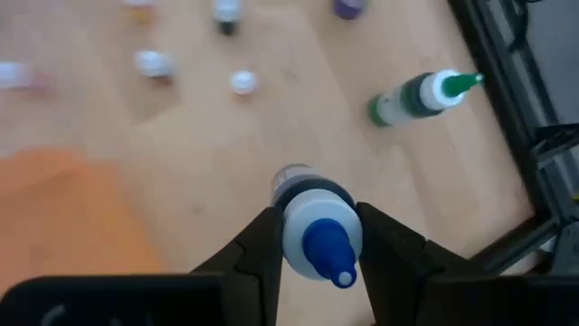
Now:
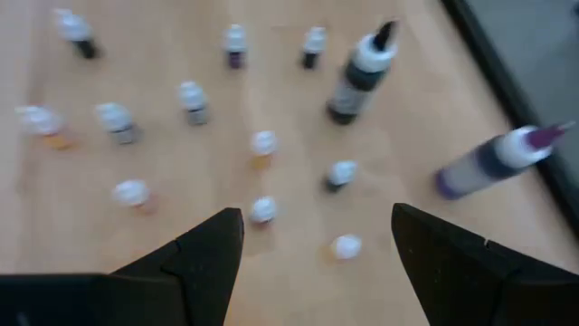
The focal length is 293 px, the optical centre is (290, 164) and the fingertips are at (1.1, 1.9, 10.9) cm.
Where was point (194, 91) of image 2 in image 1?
out of view
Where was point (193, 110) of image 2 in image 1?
out of view
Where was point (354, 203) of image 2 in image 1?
[254, 41]
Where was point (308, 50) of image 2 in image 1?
out of view
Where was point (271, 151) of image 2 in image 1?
[151, 0]
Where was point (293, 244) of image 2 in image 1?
[198, 91]
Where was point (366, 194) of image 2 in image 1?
[265, 29]
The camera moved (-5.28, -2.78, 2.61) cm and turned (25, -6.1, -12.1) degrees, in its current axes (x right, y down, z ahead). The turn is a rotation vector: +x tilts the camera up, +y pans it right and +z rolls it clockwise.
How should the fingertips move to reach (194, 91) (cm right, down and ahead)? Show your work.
Match in image 1: out of view, so can't triangulate
Estimated depth ≈ 25.7 cm
Right of the camera = (x - centre x) * depth / focal length = (194 - 290) * 25.7 / 293 = -8.4 cm
Down from the camera = (y - centre y) * depth / focal length = (91 - 164) * 25.7 / 293 = -6.4 cm
From the fingertips = (right, down, depth) - fingertips = (-8.4, -6.4, 25.7) - (1.1, 1.9, 10.9) = (-9.5, -8.3, 14.8) cm
If I closed now, would that point be between the fingertips? no
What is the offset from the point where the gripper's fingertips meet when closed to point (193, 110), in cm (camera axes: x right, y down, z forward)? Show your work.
Match in image 1: out of view, so can't triangulate
Estimated depth ≈ 26.7 cm
Right of the camera ≈ -9.0 cm
Down from the camera ≈ -4.9 cm
From the fingertips = (right, down, depth) - fingertips = (-9.0, -4.9, 26.7) - (1.1, 1.9, 10.9) = (-10.1, -6.8, 15.8) cm
If I closed now, would that point be between the fingertips? no
